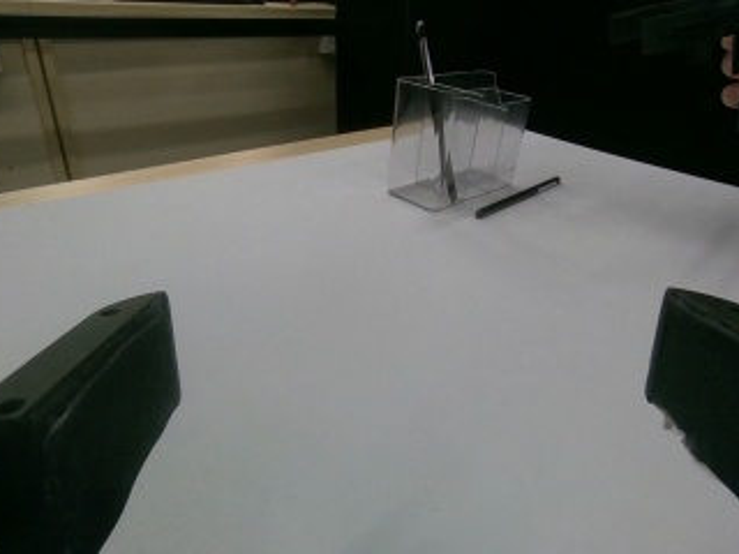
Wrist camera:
Quick one: depth of the point at (502, 497)? Answer in cm. 19.7
Who's closer to the camera, the point at (38, 525) or the point at (453, 225)? point at (38, 525)
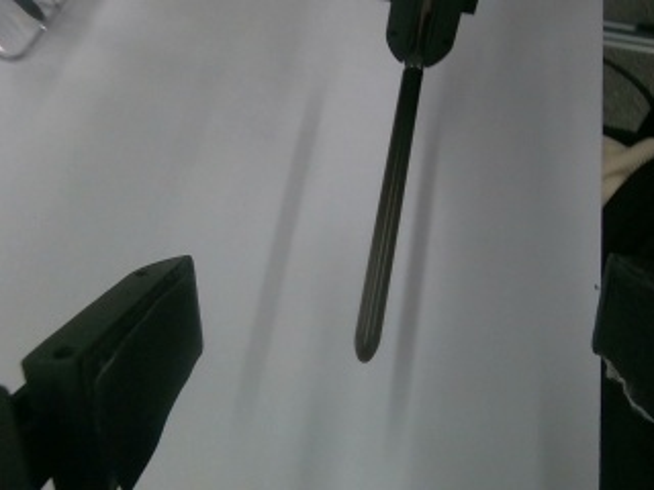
Quick one: depth of the point at (115, 94)? Answer in cm. 24.5
Who's closer to the camera, the point at (366, 413) or the point at (264, 131)? point at (366, 413)
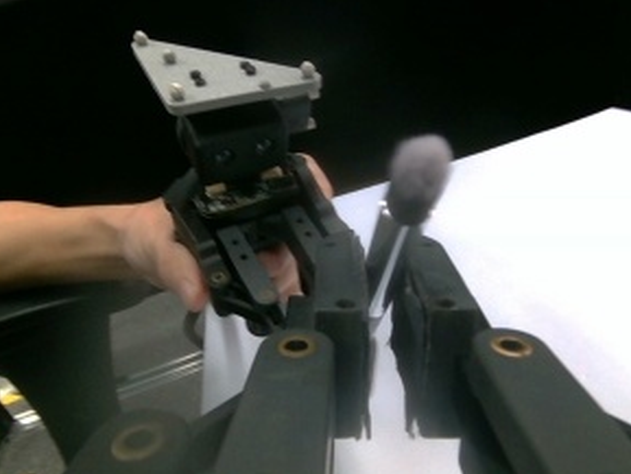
Quick one: depth of the point at (448, 293)? Answer in cm. 7.7
Who's closer to the camera, the point at (263, 18) or the point at (204, 191)? point at (204, 191)
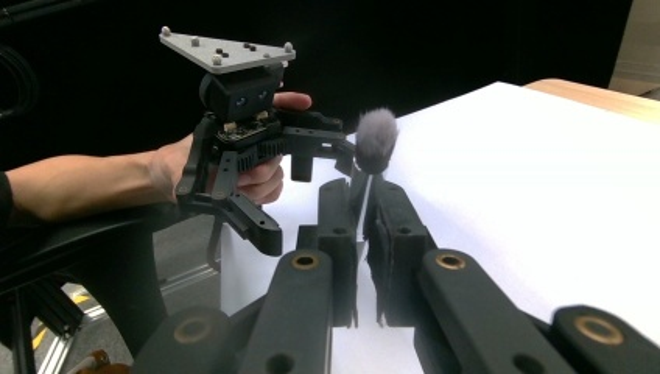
Quick one: depth of the point at (439, 201)? Answer in cm. 35.4
Who's closer to the camera, the point at (256, 295) or the point at (562, 265)? point at (562, 265)
